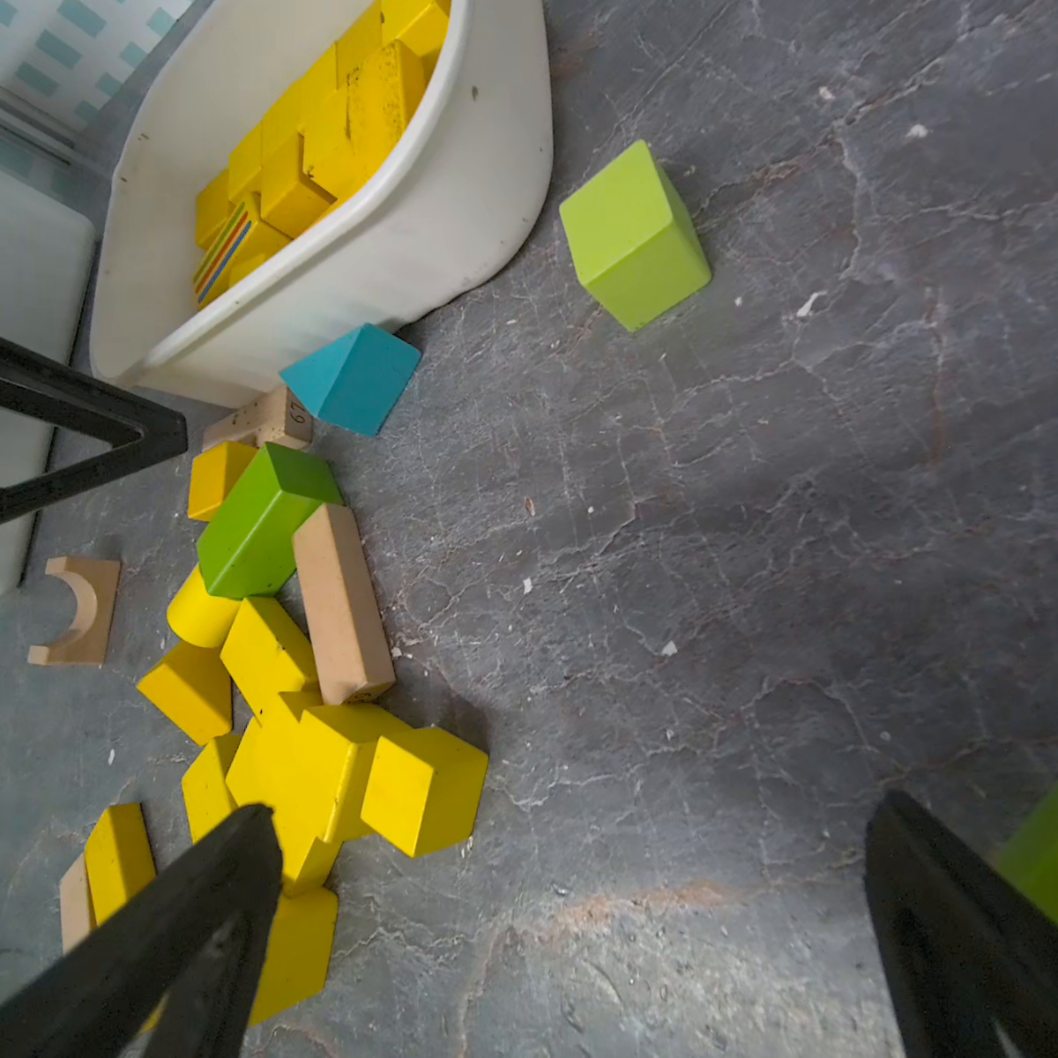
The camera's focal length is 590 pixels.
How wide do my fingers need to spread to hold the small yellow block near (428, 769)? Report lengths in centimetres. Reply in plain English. The small yellow block near (428, 769) is approximately 3 cm in width.
